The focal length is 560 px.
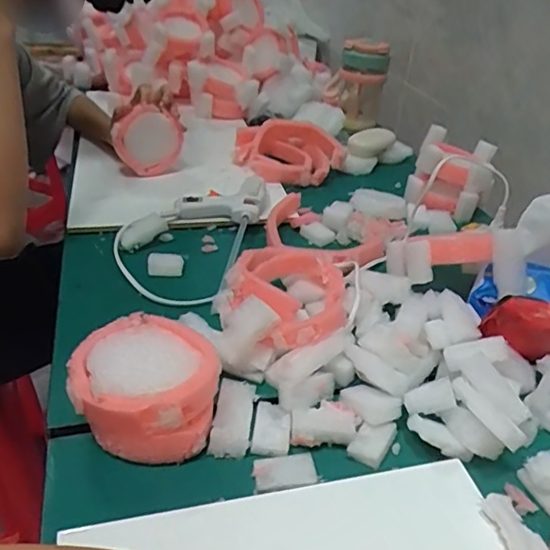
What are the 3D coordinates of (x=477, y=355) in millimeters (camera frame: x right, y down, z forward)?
(167, 66, 459)

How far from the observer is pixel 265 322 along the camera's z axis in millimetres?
477

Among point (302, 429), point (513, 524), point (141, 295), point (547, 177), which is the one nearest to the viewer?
point (513, 524)

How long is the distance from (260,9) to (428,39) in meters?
0.392

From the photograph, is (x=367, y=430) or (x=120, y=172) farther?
(x=120, y=172)

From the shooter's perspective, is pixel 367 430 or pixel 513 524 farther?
pixel 367 430

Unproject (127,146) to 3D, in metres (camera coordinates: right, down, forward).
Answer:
(-0.215, -0.187, 0.811)

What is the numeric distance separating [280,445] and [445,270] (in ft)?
1.267

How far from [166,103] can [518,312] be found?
0.573m

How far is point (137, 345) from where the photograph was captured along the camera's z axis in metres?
0.440

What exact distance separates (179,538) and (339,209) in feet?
1.551

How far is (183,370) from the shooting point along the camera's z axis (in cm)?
42.1

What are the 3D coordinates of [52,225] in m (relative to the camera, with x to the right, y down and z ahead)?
(-0.843, -0.187, 2.108)

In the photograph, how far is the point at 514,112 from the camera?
3.247 feet

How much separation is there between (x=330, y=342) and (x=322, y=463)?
10.9 centimetres

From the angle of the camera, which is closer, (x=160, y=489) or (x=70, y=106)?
(x=160, y=489)

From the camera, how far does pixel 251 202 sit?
0.733 meters

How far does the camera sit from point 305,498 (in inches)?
15.91

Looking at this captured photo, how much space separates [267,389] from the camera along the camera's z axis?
49.2 centimetres

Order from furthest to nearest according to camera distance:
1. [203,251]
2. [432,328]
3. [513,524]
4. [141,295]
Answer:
[203,251]
[141,295]
[432,328]
[513,524]

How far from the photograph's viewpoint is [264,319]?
0.477 metres

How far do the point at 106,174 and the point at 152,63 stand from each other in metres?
0.314

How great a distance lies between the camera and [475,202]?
789 millimetres
